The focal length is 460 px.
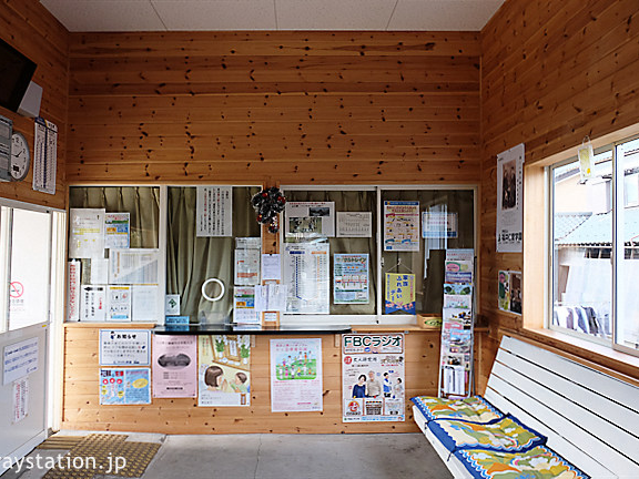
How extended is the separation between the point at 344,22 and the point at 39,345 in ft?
12.1

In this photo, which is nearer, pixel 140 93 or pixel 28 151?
pixel 28 151

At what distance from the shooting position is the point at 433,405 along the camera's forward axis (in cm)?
333

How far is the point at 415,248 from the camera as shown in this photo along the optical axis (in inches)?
161

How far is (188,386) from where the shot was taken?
12.9ft

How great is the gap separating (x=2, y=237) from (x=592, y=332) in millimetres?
3976

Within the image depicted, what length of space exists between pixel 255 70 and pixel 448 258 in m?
2.39

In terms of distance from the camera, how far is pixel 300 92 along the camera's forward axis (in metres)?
4.07

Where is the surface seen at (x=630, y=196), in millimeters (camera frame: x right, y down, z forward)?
(1723, -237, 2602)

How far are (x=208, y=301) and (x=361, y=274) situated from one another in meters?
1.37

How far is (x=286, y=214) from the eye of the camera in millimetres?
4055

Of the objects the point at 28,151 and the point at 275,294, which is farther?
the point at 275,294

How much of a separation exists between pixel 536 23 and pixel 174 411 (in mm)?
4122

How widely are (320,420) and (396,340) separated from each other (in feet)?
3.13

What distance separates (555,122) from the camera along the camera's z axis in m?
3.03

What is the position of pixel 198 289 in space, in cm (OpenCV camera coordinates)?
(-108, 45, 402)

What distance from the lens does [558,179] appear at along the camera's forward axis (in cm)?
330

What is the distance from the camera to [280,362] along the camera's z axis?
395 centimetres

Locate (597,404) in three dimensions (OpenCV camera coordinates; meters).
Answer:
(1.45, 0.86, 2.44)

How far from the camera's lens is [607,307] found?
2.74 meters

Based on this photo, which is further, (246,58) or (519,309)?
(246,58)
